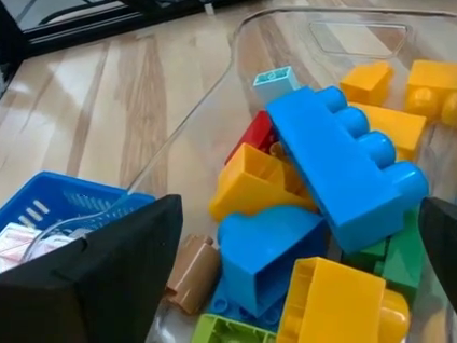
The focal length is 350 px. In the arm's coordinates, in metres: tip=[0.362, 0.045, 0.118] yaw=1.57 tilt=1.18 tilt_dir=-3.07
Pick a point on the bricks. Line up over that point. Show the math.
Bricks: at (301, 208)
Going straight down, the gripper lands at: (321, 305)
Gap right in the picture ≈ -0.007 m
Gap up in the picture ≈ 0.071 m
Picture right, in the arm's axes = (cos(yaw), sin(yaw)) = (cos(1.57), sin(1.57)) = (0.001, 1.000)
Picture up, in the arm's axes = (-sin(yaw), cos(yaw)) = (-1.000, 0.001)
Move = gap right * picture right + gap up * picture up = -0.007 * (0.001, 1.000) + 0.071 * (-1.000, 0.001) = (-0.071, -0.007) m
Target = tip + move = (0.362, 0.045) + (-0.071, -0.007) = (0.291, 0.038) m
Distance to move = sqrt((-0.071)^2 + (-0.007)^2) = 0.071 m
Lined up before the move (within 0.02 m)? 0.071 >= 0.02, so no
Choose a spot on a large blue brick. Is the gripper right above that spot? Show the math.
Large blue brick: at (349, 165)
Going straight down, the gripper lands at: (321, 305)
Gap right in the picture ≈ 0.025 m
Gap up in the picture ≈ 0.076 m
Picture right, in the arm's axes = (cos(yaw), sin(yaw)) = (cos(1.57), sin(1.57)) = (0.001, 1.000)
Picture up, in the arm's axes = (-sin(yaw), cos(yaw)) = (-1.000, 0.001)
Move = gap right * picture right + gap up * picture up = 0.025 * (0.001, 1.000) + 0.076 * (-1.000, 0.001) = (-0.076, 0.025) m
Target = tip + move = (0.362, 0.045) + (-0.076, 0.025) = (0.286, 0.070) m
Distance to move = sqrt((-0.076)^2 + 0.025^2) = 0.080 m
Lined up (within 0.02 m)? 0.080 >= 0.02, so no
